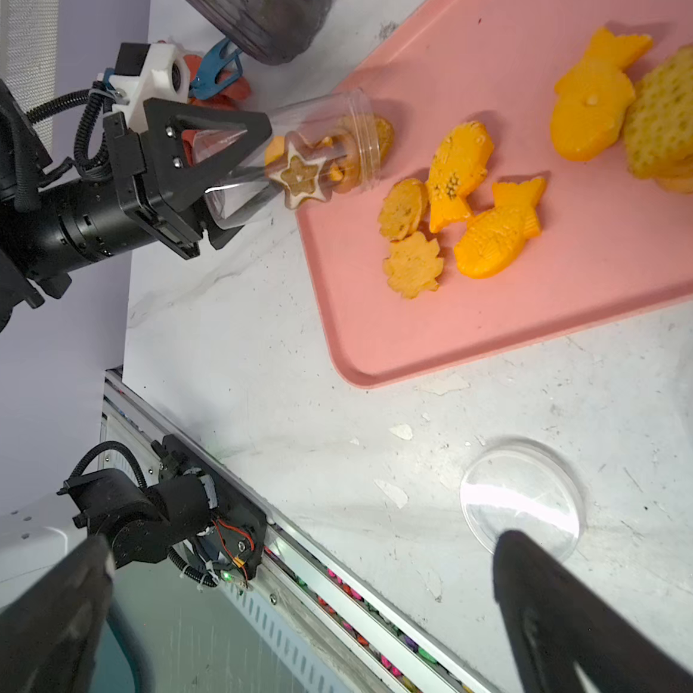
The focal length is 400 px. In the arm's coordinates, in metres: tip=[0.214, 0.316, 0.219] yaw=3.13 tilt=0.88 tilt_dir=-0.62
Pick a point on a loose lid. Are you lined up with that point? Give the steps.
Loose lid: pixel (520, 498)
Going straight down, the gripper lands at: (543, 418)
Gap right in the image ≈ -0.012 m
Gap up in the image ≈ -0.048 m
Image right, in the arm's axes = (cos(yaw), sin(yaw)) = (cos(3.13), sin(3.13)) = (-1.000, 0.012)
Image up, in the arm's axes = (-sin(yaw), cos(yaw)) = (-0.012, -1.000)
Move = gap right × image right + gap up × image up = -0.012 × (-1.000, 0.012) + (-0.048) × (-0.012, -1.000) = (0.013, 0.048) m
Goal = tip + move = (0.214, 0.316) + (0.013, 0.048) = (0.227, 0.364) m
Length of the move = √(0.013² + 0.048²) = 0.050 m
Lined up (within 0.02 m)? 0.050 ≥ 0.02, so no
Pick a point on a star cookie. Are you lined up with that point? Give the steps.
Star cookie: pixel (299, 176)
Going straight down, the gripper lands at: (543, 418)
Gap right in the image ≈ -0.124 m
Gap up in the image ≈ 0.144 m
Image right, in the arm's axes = (cos(yaw), sin(yaw)) = (cos(3.13), sin(3.13)) = (-1.000, 0.012)
Image up, in the arm's axes = (-sin(yaw), cos(yaw)) = (-0.012, -1.000)
Move = gap right × image right + gap up × image up = -0.124 × (-1.000, 0.012) + 0.144 × (-0.012, -1.000) = (0.122, -0.145) m
Goal = tip + move = (0.214, 0.316) + (0.122, -0.145) = (0.336, 0.171) m
Length of the move = √(0.122² + (-0.145)²) = 0.189 m
Lined up (within 0.02 m)? 0.189 ≥ 0.02, so no
